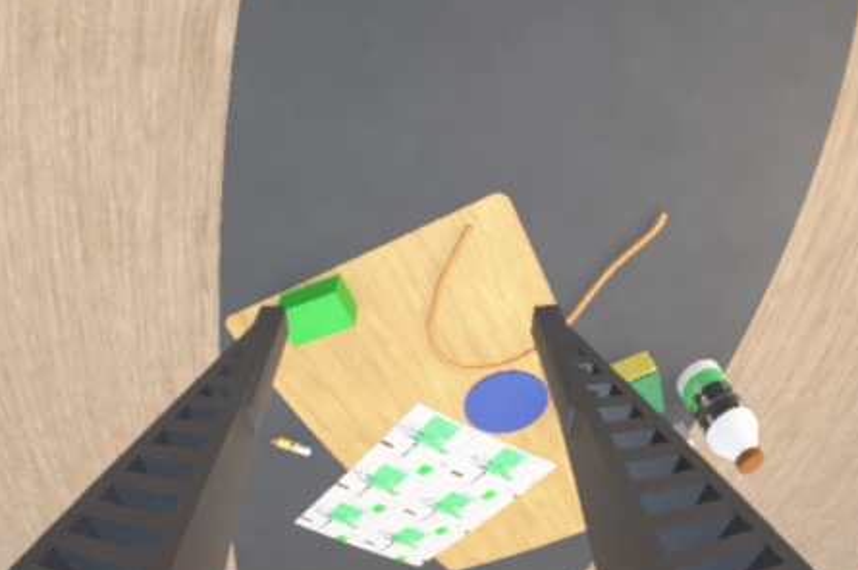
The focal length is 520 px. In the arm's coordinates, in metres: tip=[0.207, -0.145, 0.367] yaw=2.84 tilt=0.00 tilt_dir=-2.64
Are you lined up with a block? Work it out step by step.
Block: at (319, 310)
Where the gripper would land: (408, 89)
Gap right in the image: about -0.078 m
Gap up in the image: about -0.183 m
Image right, in the arm's axes = (cos(yaw), sin(yaw)) = (cos(2.84), sin(2.84)) = (-0.955, 0.297)
Image up, in the arm's axes = (-sin(yaw), cos(yaw)) = (-0.297, -0.955)
Move = gap right * image right + gap up * image up = -0.078 * (-0.955, 0.297) + (-0.183) * (-0.297, -0.955) = (0.129, 0.152) m
New position = tip + move = (0.207, -0.145) + (0.129, 0.152) = (0.336, 0.007) m
Distance to move = sqrt(0.129^2 + 0.152^2) = 0.199 m
Lined up (within 0.02 m)? 0.199 >= 0.02, so no
